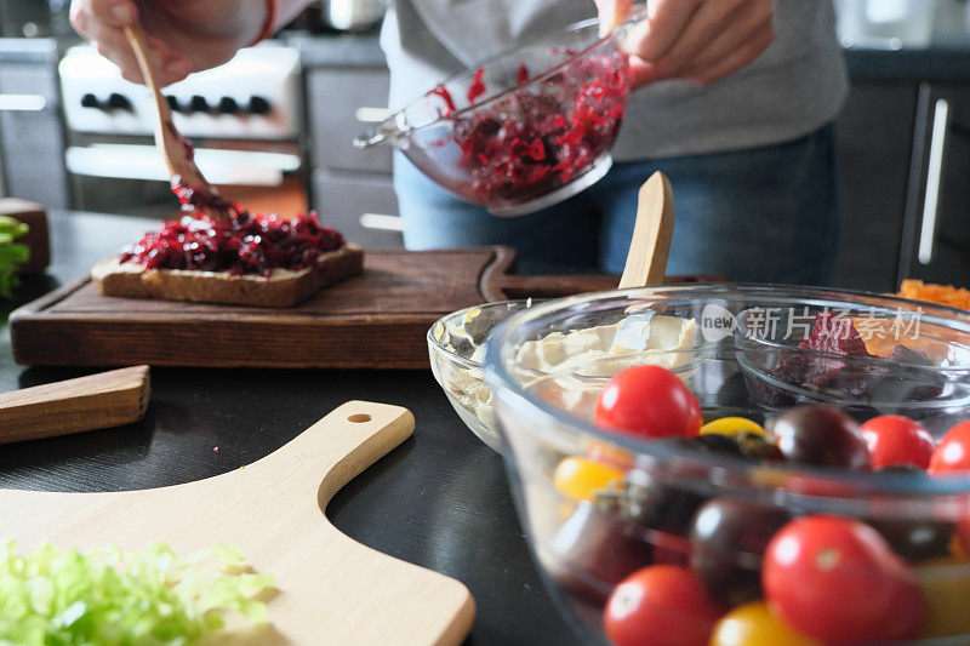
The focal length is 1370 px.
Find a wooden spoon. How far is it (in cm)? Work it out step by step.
Position in the image: (171, 135)
Endpoints: (125, 28), (215, 217)
Size in pixels = sqrt((215 - 125)^2 + (217 - 28)^2) = 209 px
Actual size: about 11.9 cm
Distance = focal length * actual size / size in pixels = 1370 * 11.9 / 209 = 78.0 cm
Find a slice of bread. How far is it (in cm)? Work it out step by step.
Position in the image: (227, 283)
Endpoints: (96, 285), (363, 268)
Size in pixels = sqrt((363 - 96)^2 + (285 - 268)^2) = 268 px
Actual size: about 14.4 cm
Distance = focal length * actual size / size in pixels = 1370 * 14.4 / 268 = 73.6 cm
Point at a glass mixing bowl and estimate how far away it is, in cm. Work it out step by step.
Position in the image: (519, 121)
Endpoints: (361, 148), (628, 80)
Size in pixels = sqrt((628 - 361)^2 + (148 - 80)^2) = 276 px
Actual size: about 14.0 cm
Distance = focal length * actual size / size in pixels = 1370 * 14.0 / 276 = 69.5 cm
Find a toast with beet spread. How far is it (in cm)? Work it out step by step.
Position in the image: (232, 261)
Endpoints: (91, 270), (363, 253)
Size in pixels = sqrt((363 - 91)^2 + (270 - 253)^2) = 273 px
Actual size: about 14.9 cm
Distance = focal length * actual size / size in pixels = 1370 * 14.9 / 273 = 74.8 cm
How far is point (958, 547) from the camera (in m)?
0.402
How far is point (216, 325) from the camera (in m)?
0.693
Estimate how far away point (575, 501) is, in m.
0.422
